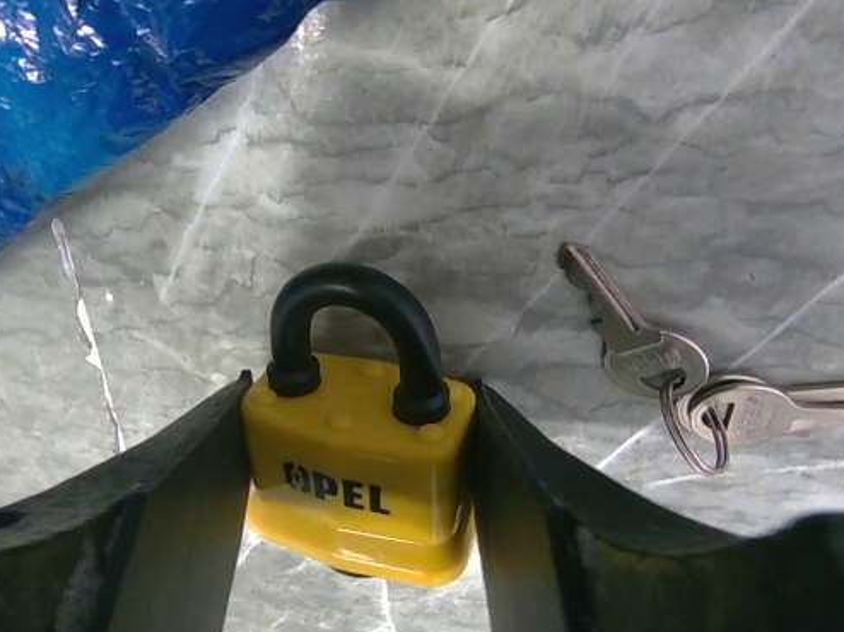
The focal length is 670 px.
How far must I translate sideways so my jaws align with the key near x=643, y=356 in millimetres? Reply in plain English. For the key near x=643, y=356: 56 mm right.
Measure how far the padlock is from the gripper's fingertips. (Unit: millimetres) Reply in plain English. Something like 31 mm.
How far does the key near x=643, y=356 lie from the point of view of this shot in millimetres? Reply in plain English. Somewhere near 130 mm.
